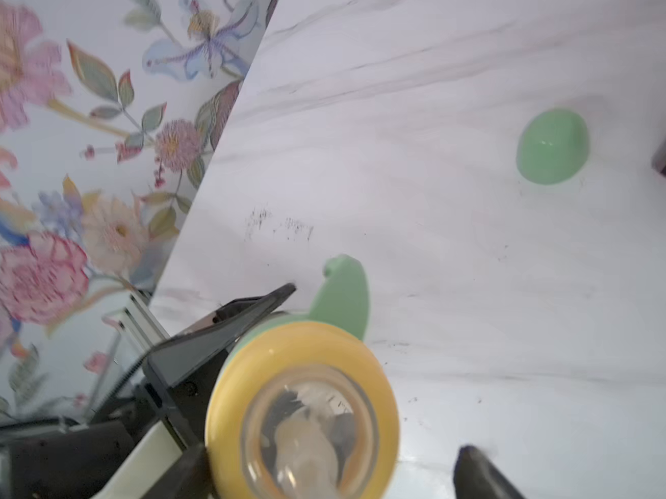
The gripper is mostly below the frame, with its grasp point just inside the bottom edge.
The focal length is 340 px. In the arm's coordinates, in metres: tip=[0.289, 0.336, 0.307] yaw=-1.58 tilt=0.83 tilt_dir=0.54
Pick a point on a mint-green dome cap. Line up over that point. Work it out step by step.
Mint-green dome cap: at (552, 146)
Where the gripper would land: (476, 389)
Error right in the image ~ 0.083 m
Error up in the image ~ 0.197 m
Image right, in the arm's axes = (cos(yaw), sin(yaw)) = (cos(-1.58), sin(-1.58)) = (-0.009, -1.000)
Image up, in the arm's axes = (-sin(yaw), cos(yaw)) = (1.000, -0.009)
Move = error right * image right + error up * image up = 0.083 * (-0.009, -1.000) + 0.197 * (1.000, -0.009) = (0.196, -0.085) m
Goal = tip + move = (0.289, 0.336) + (0.196, -0.085) = (0.485, 0.251) m
Distance to move = sqrt(0.196**2 + (-0.085)**2) = 0.214 m
Already lined up (within 0.02 m)? 0.214 >= 0.02, so no
